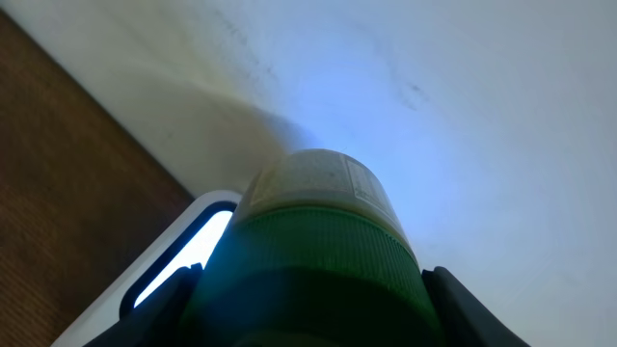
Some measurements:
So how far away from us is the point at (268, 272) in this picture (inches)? 2.6
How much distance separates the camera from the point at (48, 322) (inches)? 7.3
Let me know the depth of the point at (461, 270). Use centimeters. 20.1
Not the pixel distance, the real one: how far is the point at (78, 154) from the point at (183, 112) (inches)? 3.5
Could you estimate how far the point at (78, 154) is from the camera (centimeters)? 24.0
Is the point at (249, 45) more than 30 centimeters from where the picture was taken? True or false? false
